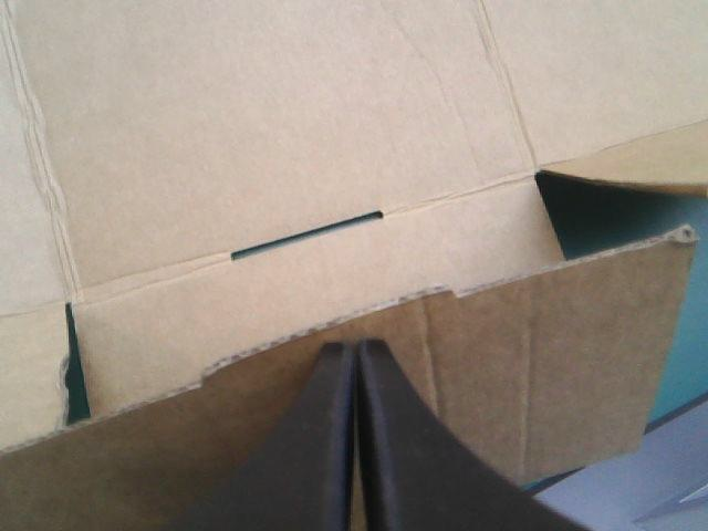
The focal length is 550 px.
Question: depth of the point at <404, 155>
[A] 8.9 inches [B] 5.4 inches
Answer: A

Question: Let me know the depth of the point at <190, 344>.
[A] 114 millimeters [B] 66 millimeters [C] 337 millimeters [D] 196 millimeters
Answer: D

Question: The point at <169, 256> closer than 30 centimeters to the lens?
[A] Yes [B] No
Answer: A

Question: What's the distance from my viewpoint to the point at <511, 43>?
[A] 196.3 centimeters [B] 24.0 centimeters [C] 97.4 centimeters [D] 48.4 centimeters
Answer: B

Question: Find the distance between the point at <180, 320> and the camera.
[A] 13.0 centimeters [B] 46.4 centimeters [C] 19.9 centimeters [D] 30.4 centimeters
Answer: C

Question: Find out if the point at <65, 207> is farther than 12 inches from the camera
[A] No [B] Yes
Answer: A

